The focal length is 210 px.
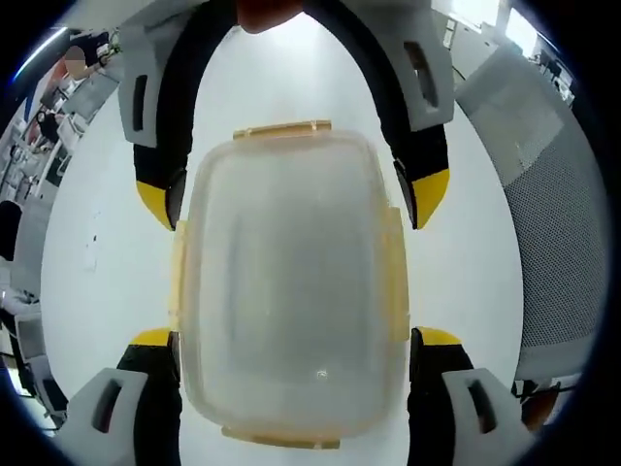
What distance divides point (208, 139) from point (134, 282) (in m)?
0.197

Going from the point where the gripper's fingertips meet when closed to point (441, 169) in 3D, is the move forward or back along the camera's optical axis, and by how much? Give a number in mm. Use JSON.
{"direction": "back", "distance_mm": 49}

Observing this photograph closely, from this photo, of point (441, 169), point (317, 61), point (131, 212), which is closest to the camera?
point (441, 169)

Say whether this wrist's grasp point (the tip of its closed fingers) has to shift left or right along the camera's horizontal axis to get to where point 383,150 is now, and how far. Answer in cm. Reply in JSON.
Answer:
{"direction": "right", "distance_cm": 8.1}

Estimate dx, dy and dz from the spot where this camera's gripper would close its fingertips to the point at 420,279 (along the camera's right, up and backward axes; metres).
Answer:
(0.096, 0.015, -0.020)

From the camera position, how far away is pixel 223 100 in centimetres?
24.2

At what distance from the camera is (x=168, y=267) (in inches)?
6.87

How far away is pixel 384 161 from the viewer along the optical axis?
0.588ft

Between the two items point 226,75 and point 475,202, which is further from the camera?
point 226,75

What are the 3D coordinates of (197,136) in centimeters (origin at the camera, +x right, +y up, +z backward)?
(-14.3, 13.2, -22.4)

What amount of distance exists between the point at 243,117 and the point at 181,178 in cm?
16.7

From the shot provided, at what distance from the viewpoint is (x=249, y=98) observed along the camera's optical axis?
23.3 centimetres

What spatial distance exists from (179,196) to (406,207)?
0.572 feet

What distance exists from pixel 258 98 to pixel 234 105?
3.6 centimetres

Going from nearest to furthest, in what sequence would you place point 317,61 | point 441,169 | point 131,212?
point 441,169
point 131,212
point 317,61

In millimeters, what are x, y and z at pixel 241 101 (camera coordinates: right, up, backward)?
(-89, 188, -234)

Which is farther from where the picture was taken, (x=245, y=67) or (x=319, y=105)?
(x=245, y=67)

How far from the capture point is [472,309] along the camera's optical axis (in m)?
0.129

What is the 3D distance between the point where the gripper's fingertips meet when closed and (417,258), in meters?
0.103

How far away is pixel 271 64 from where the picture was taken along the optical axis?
26.4cm

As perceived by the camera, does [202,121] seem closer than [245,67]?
Yes

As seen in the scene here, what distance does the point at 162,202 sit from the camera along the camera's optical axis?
98 mm

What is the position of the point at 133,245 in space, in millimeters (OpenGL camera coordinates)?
(-213, -12, -190)

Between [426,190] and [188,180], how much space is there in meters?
0.229

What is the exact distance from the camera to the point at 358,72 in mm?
232

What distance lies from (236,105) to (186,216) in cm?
16.9

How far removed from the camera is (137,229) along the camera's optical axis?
195 mm
